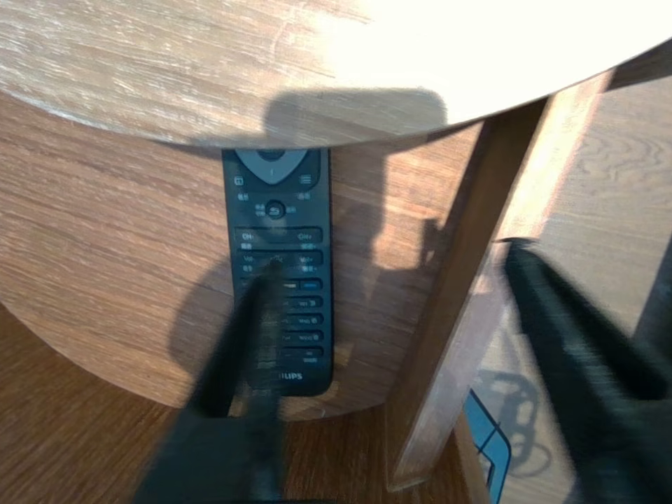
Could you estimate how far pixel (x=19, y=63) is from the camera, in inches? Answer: 4.7 in
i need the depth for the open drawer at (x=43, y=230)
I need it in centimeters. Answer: 24.0 cm
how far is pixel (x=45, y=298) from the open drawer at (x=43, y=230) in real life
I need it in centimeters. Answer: 4.0 cm
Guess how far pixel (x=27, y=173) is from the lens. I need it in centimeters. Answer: 23.4 cm
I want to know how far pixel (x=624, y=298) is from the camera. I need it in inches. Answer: 26.8 in
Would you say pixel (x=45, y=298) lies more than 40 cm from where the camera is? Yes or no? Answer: no
